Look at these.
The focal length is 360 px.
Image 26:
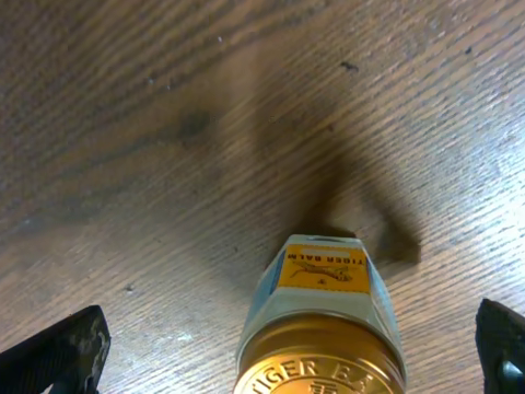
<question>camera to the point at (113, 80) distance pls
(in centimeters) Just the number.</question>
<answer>11.3</answer>
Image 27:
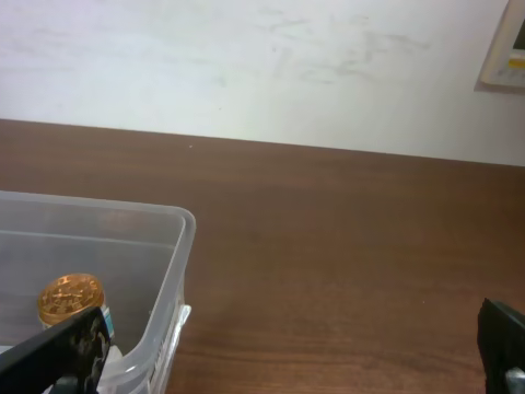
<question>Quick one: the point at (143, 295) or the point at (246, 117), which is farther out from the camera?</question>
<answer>point at (246, 117)</answer>
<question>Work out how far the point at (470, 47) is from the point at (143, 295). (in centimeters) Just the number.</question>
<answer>57.0</answer>
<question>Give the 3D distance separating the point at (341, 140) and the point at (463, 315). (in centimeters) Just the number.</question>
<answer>36.4</answer>
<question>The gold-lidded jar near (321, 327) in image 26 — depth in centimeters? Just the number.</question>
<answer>7.6</answer>
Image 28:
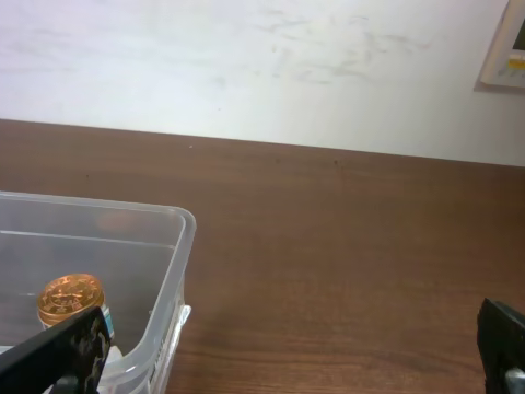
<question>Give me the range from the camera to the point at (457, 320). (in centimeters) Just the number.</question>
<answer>32.1</answer>
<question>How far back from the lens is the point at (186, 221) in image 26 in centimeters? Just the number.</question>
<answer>12.6</answer>
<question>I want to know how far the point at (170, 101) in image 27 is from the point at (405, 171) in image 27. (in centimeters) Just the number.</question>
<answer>40.6</answer>
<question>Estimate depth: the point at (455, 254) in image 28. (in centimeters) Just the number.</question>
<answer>40.3</answer>
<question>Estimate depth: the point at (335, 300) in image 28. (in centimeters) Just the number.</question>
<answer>33.2</answer>
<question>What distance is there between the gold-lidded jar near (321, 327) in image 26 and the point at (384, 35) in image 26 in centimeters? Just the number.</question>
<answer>7.7</answer>
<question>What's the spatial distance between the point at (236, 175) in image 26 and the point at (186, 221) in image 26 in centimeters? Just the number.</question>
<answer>2.6</answer>
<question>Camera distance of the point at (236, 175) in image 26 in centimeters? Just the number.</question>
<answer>11.6</answer>
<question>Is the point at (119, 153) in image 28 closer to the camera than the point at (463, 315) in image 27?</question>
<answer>no</answer>
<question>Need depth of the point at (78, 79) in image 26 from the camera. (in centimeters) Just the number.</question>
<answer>11.5</answer>
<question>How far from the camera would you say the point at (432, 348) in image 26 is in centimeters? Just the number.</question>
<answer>12.7</answer>
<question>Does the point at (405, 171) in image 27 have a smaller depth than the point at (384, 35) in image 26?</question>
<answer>no</answer>
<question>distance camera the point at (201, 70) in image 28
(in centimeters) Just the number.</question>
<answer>56.6</answer>
